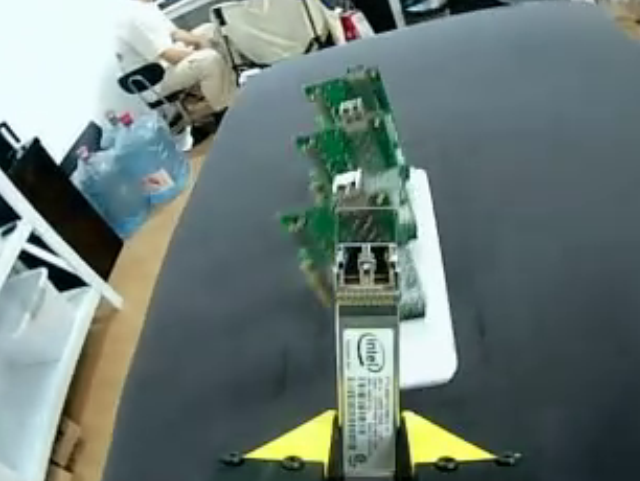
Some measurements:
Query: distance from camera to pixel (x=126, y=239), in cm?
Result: 209.2 cm.
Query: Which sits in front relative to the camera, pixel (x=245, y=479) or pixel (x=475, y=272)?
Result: Pixel (x=245, y=479).
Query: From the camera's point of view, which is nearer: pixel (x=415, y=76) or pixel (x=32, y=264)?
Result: Pixel (x=415, y=76).
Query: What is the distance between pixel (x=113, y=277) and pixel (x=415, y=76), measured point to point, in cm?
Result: 177.2 cm.
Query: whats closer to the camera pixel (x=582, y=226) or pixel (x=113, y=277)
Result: Pixel (x=582, y=226).
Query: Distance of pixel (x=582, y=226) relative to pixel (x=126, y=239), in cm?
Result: 213.6 cm.
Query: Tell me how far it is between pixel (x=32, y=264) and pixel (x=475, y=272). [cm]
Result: 190.9 cm.
